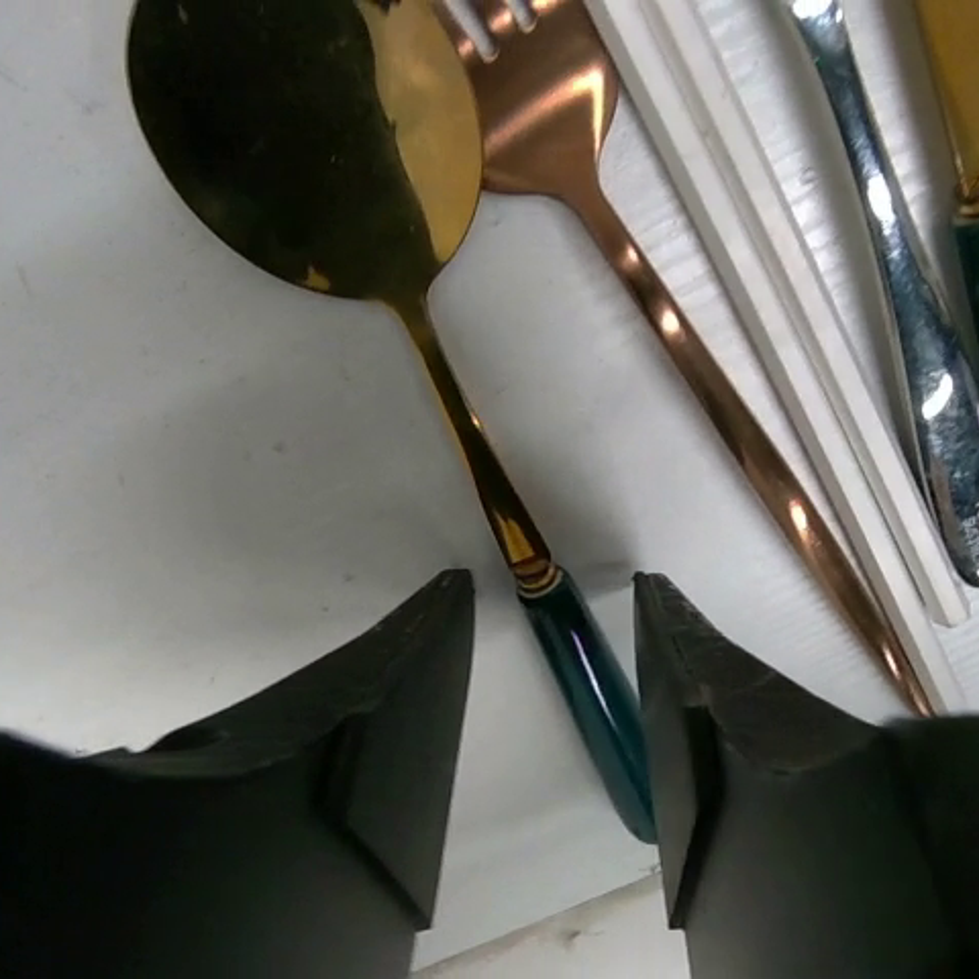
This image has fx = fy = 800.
If the picture were reflected across its vertical centre line, is the gold spoon at pixel x=313, y=123 then to the left or right of the fork at pixel x=547, y=80?
Answer:
right
If the fork at pixel x=547, y=80 were pushed straight toward the gold spoon at pixel x=313, y=123, which way would it move from the camera's view, left or right?
Answer:
left
